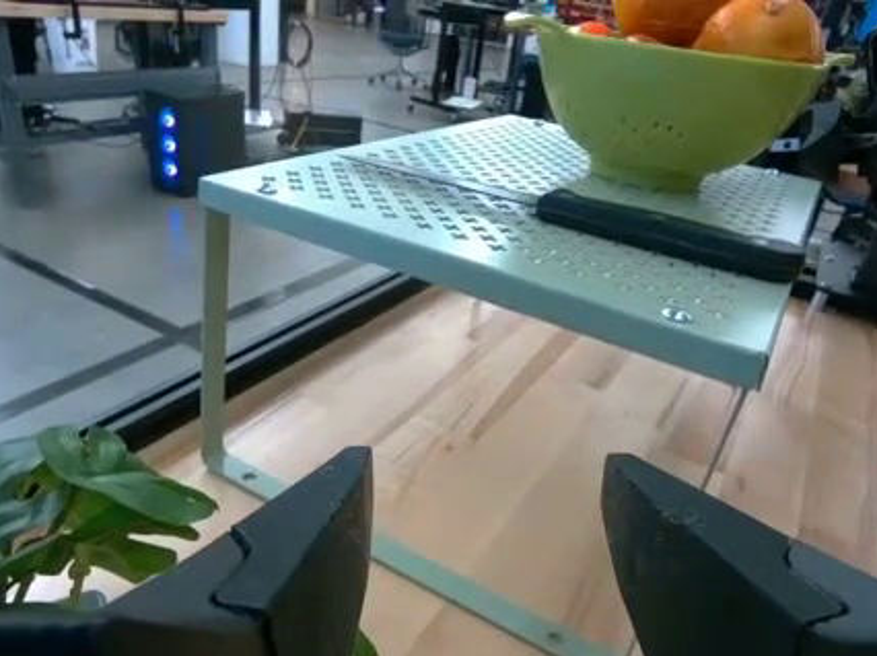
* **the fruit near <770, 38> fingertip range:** 29.7 cm
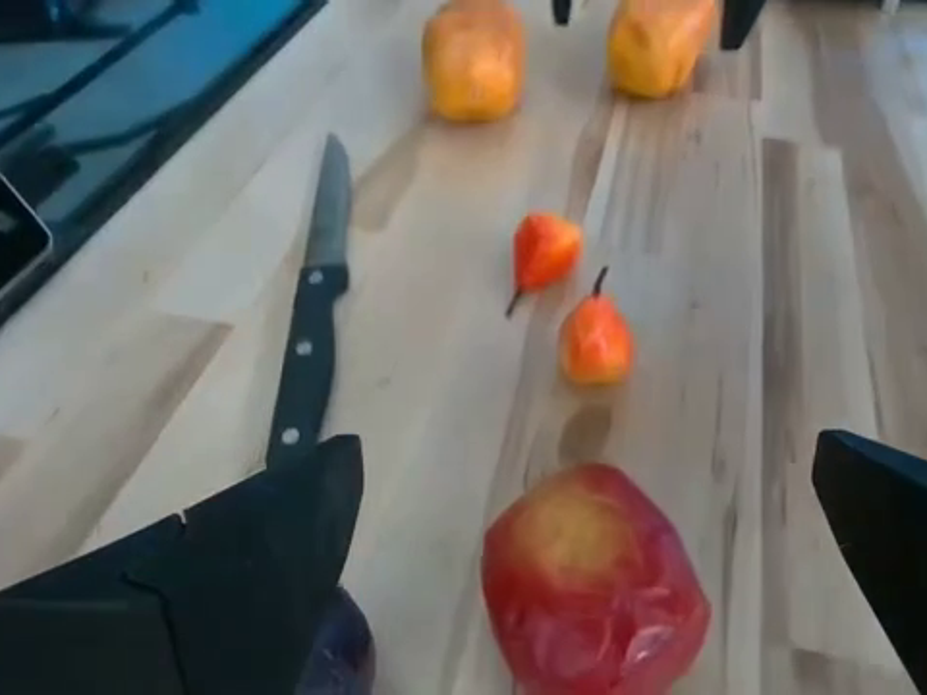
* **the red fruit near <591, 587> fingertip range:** 5.2 cm
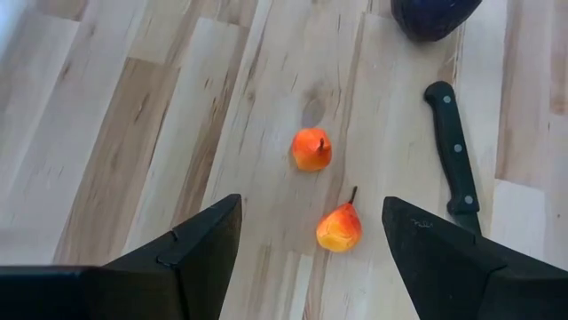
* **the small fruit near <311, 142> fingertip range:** 9.4 cm
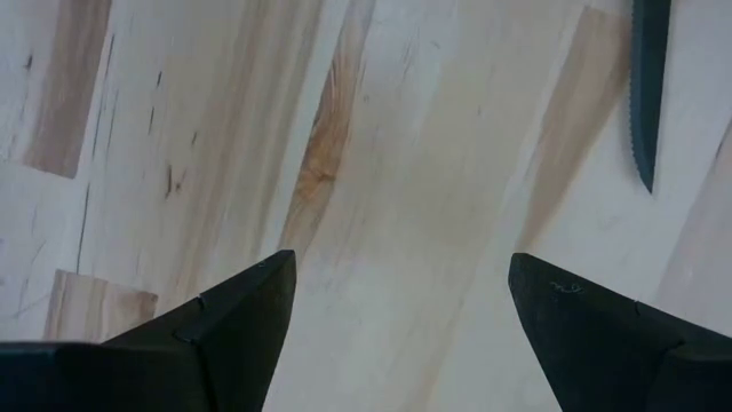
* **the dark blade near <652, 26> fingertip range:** 15.4 cm
